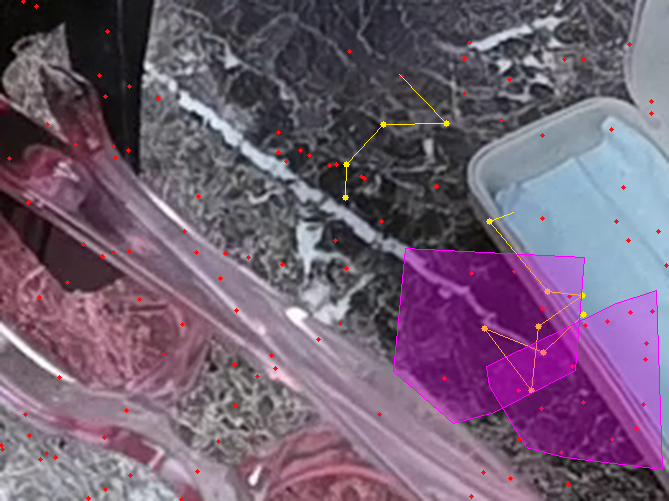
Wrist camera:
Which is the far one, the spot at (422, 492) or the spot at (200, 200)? the spot at (200, 200)
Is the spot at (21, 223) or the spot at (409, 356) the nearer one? the spot at (21, 223)
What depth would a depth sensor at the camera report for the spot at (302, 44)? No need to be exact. 35 cm
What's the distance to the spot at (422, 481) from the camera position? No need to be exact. 10 cm
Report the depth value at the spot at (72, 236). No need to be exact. 13 cm
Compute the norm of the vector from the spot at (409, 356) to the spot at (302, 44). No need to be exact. 14 cm
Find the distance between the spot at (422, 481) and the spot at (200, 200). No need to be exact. 23 cm
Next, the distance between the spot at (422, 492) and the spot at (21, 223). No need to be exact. 7 cm
